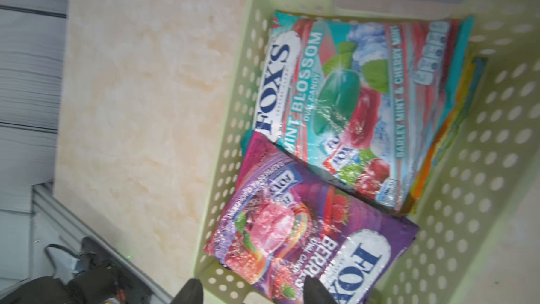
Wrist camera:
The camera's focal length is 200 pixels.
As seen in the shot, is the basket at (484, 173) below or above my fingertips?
above

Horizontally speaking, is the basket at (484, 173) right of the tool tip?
yes

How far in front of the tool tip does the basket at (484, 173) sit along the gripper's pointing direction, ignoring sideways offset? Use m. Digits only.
0.07

